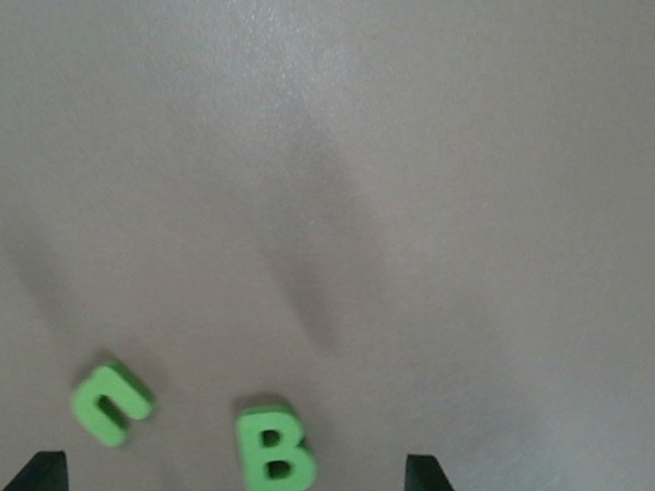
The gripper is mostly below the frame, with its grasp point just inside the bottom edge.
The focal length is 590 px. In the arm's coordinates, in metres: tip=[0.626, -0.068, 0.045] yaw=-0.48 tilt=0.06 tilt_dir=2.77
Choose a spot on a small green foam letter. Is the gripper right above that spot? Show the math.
Small green foam letter: pixel (279, 467)
Going straight down, the gripper lands at: (250, 434)
Gap right in the picture ≈ 0.010 m
Gap up in the picture ≈ -0.015 m
Picture right, in the arm's axes = (cos(yaw), sin(yaw)) = (cos(-0.48), sin(-0.48)) = (0.887, -0.462)
Picture up, in the arm's axes = (-sin(yaw), cos(yaw)) = (0.462, 0.887)
Move = gap right * picture right + gap up * picture up = 0.010 * (0.887, -0.462) + (-0.015) * (0.462, 0.887) = (0.002, -0.018) m
Goal = tip + move = (0.626, -0.068) + (0.002, -0.018) = (0.628, -0.086) m
Distance to move = sqrt(0.002^2 + (-0.018)^2) = 0.018 m
Lined up (within 0.02 m)? 0.018 < 0.02, so yes
